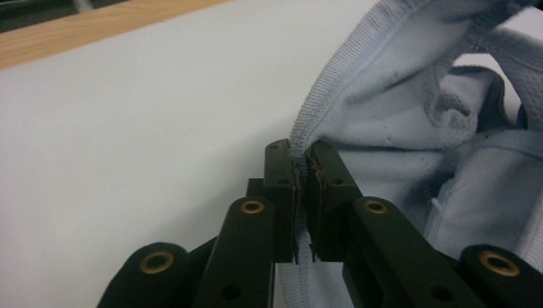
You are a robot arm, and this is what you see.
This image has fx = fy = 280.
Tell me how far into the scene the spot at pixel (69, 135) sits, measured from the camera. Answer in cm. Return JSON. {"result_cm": 20.5}
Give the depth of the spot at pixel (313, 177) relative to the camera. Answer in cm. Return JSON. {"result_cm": 9.2}
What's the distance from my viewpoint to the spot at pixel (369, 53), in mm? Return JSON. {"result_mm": 108}
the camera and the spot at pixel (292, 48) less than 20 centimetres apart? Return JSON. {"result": false}
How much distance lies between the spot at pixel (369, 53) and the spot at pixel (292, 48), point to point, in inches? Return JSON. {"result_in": 7.1}
